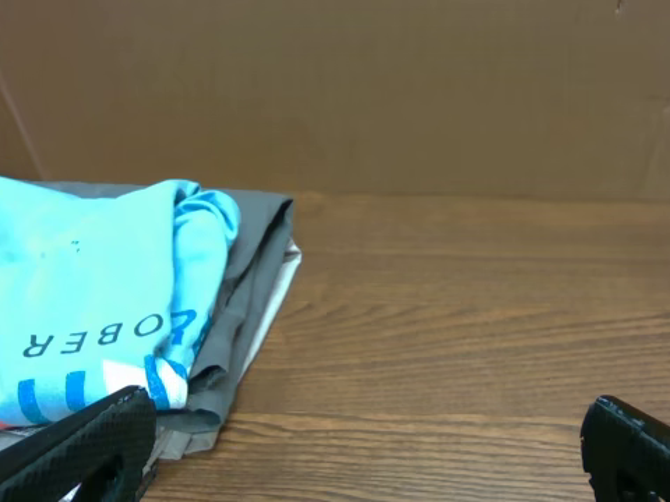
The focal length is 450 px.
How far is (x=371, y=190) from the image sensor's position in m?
0.61

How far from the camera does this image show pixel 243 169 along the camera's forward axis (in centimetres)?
60.6

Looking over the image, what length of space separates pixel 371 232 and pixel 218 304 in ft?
0.82

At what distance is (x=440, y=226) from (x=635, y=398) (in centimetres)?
27.5

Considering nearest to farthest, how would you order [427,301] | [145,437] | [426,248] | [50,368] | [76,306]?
[145,437]
[50,368]
[76,306]
[427,301]
[426,248]

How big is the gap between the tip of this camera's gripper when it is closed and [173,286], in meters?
0.20

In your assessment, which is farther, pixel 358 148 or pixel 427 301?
pixel 358 148

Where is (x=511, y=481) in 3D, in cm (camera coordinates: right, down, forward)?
(10.2, 13.4, 25.3)

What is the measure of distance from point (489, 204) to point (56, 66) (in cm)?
54.6

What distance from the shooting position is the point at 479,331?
36.7 cm

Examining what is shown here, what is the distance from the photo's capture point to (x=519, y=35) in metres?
0.49

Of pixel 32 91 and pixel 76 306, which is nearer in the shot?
pixel 76 306

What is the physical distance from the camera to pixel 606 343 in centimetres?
35.0

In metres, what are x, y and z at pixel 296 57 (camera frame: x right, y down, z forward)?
(-0.043, -0.222, 0.525)

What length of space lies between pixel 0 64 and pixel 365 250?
0.47 m

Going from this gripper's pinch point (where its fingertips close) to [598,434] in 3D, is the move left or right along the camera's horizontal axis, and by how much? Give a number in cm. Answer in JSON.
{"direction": "right", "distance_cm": 4.5}

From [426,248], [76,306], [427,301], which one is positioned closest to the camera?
[76,306]

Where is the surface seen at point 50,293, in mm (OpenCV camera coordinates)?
(-155, 23, 261)

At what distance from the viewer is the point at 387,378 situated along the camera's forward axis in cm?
32.6

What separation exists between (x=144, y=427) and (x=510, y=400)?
0.27 metres

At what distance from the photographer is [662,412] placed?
29.1 cm

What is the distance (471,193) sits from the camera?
602 mm

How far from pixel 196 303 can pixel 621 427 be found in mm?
246

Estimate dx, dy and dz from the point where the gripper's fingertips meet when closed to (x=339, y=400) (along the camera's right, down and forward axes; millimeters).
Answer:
(-3, 68, 214)

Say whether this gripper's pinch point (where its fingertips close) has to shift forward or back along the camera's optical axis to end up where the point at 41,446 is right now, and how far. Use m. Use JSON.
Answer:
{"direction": "back", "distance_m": 0.026}

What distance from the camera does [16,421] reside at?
22.4cm

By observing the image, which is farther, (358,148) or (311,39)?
(358,148)
